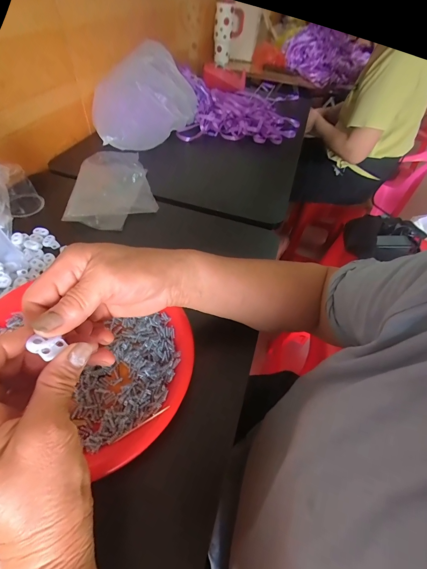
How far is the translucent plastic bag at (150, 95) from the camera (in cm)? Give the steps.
Edge pixels: (97, 133), (184, 77)
True size ≈ 23.5 cm
Size in pixels = sqrt((184 - 97)^2 + (133 - 77)^2) = 103 px
Focal length ≈ 270 px
Distance from the camera = focal length * true size / size in pixels = 270 * 23.5 / 103 = 61.6 cm
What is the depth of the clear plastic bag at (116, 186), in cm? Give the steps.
Edge pixels: (65, 208), (158, 207)
True size ≈ 17.4 cm
Size in pixels = sqrt((158 - 65)^2 + (208 - 207)^2) = 93 px
Distance from the camera = focal length * true size / size in pixels = 270 * 17.4 / 93 = 50.5 cm
